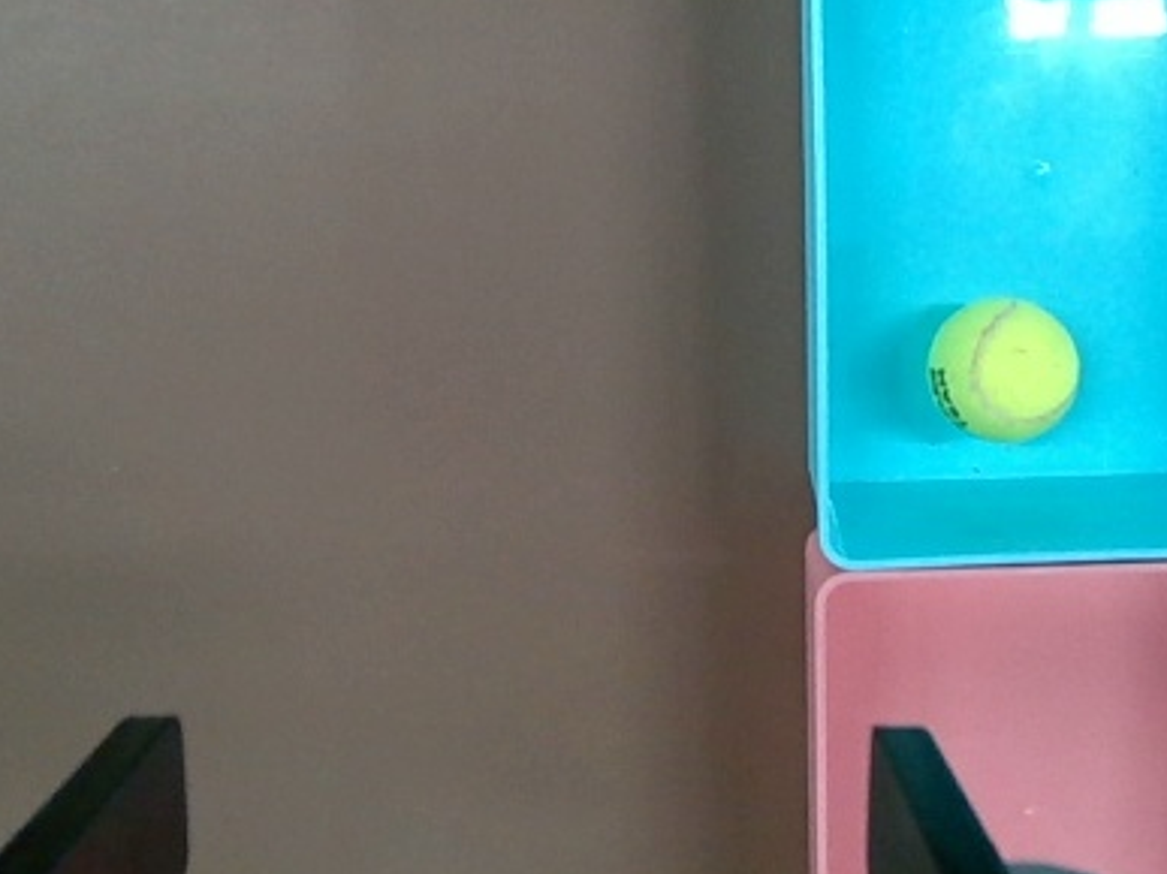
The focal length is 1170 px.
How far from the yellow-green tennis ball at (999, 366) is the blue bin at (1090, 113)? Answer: ~0.142 m
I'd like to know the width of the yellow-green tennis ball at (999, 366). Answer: ~0.065 m
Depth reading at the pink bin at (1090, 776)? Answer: ~0.595 m
